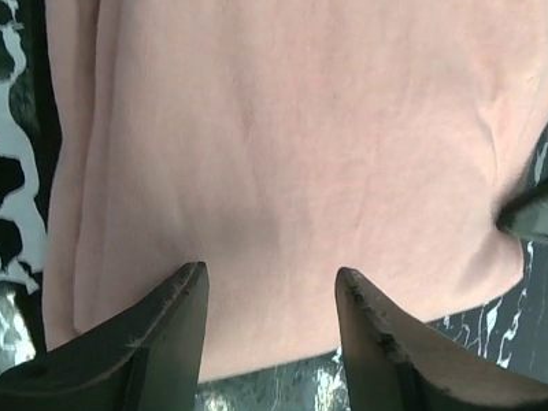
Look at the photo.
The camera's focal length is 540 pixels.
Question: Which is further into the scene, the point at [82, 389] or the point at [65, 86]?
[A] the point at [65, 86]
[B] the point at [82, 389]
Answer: [A] the point at [65, 86]

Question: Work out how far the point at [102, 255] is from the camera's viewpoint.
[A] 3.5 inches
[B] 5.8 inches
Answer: [B] 5.8 inches

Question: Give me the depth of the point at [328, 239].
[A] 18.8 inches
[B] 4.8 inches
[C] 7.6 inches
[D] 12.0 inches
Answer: [C] 7.6 inches

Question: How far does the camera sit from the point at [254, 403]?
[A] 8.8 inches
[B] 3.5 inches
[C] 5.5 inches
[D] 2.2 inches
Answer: [A] 8.8 inches

